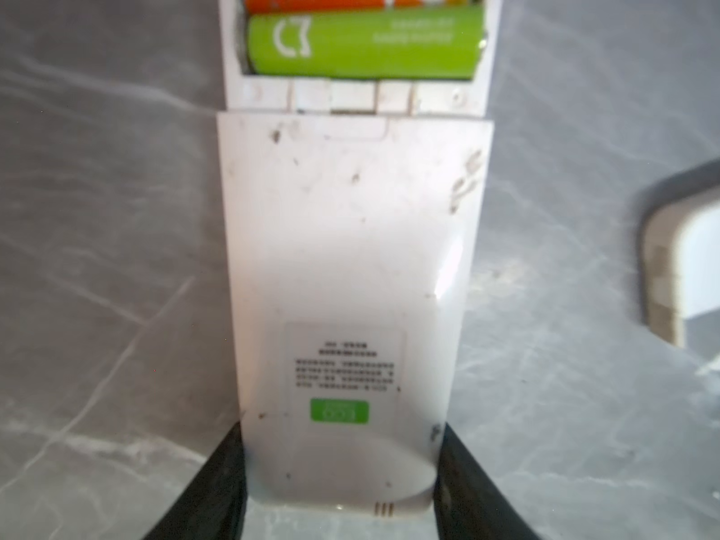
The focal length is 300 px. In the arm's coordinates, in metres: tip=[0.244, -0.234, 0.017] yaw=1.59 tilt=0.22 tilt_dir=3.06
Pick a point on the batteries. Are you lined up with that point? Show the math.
Batteries: pixel (363, 44)
Spot straight below the gripper: (337, 439)
Offset right in the image: about 0.005 m
Offset up in the image: about 0.095 m
Image right, in the arm's axes = (cos(yaw), sin(yaw)) = (cos(1.59), sin(1.59)) = (-0.019, 1.000)
Image up, in the arm's axes = (-sin(yaw), cos(yaw)) = (-1.000, -0.019)
Move = offset right * image right + offset up * image up = 0.005 * (-0.019, 1.000) + 0.095 * (-1.000, -0.019) = (-0.095, 0.003) m
Goal = tip + move = (0.244, -0.234) + (-0.095, 0.003) = (0.149, -0.231) m
Length of the move = sqrt((-0.095)^2 + 0.003^2) = 0.095 m
Lined up (within 0.02 m)? 0.095 >= 0.02, so no
